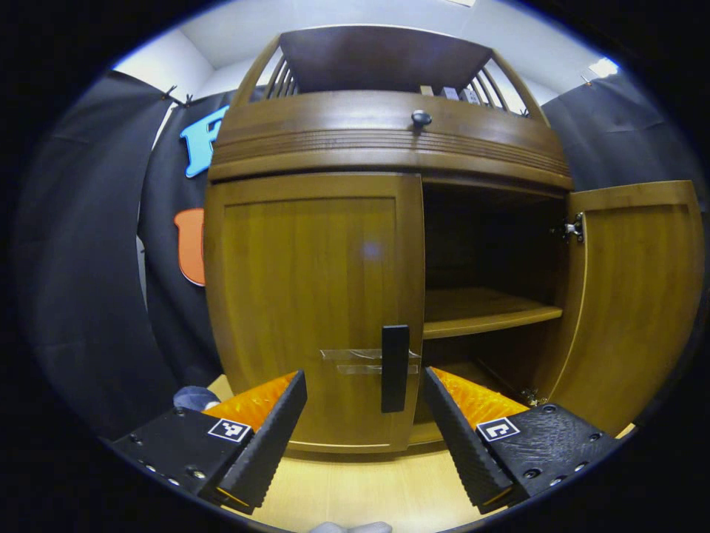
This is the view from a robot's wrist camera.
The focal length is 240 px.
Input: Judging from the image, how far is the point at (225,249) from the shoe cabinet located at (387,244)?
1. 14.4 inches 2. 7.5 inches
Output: 2
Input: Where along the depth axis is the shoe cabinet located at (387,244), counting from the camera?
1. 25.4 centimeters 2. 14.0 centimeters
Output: 1
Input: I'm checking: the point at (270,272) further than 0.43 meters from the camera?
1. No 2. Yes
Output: 1
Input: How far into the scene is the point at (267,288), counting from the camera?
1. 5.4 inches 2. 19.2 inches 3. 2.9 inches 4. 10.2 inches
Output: 4
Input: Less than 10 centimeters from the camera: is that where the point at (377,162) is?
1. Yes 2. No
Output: 2
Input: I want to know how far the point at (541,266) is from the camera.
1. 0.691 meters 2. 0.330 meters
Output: 2
